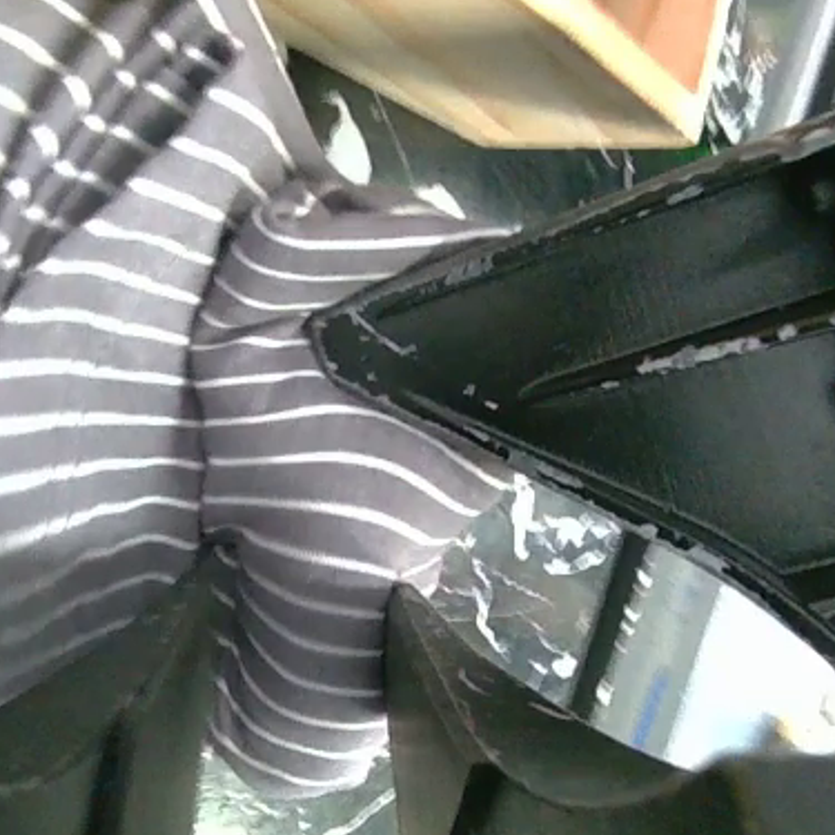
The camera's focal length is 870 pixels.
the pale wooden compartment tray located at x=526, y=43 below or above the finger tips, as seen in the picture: above
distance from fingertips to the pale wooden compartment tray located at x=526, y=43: 9.4 centimeters
